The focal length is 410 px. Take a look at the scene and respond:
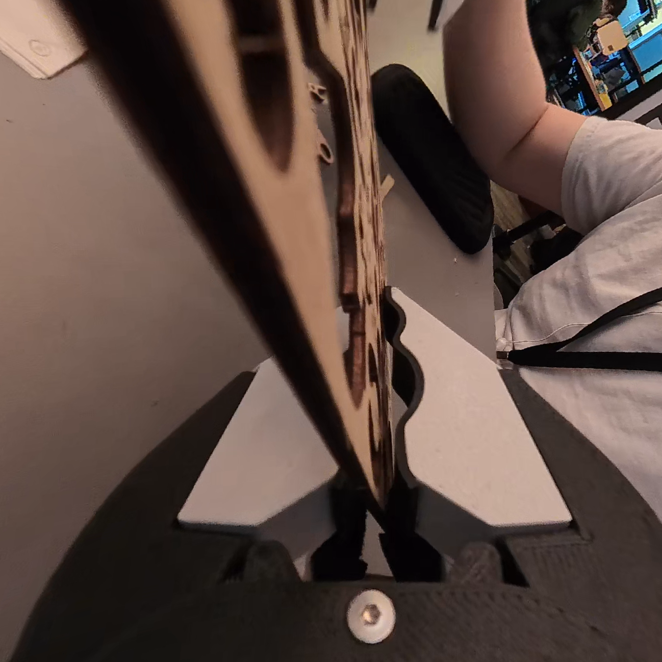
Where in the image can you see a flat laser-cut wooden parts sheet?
[222,106]

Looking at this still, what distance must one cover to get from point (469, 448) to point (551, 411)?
21mm

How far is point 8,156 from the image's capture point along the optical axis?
15.3 cm

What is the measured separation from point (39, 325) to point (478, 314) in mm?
315

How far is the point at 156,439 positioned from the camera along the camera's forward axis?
0.153m

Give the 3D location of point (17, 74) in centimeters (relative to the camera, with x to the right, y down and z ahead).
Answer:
(-11.0, -9.2, 16.4)

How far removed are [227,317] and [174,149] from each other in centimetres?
16.1

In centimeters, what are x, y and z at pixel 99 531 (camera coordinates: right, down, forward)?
(-3.5, 3.1, 6.9)

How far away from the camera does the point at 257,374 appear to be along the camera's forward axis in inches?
3.87

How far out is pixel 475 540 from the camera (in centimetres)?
6.1

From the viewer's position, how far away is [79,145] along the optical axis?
0.559 feet

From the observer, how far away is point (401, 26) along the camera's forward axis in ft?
1.500

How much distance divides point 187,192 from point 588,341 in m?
0.413

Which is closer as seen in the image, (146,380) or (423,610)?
(423,610)

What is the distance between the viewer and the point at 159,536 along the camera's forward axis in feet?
0.220

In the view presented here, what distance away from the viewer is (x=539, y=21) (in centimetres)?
177.7

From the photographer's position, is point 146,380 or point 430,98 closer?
point 146,380
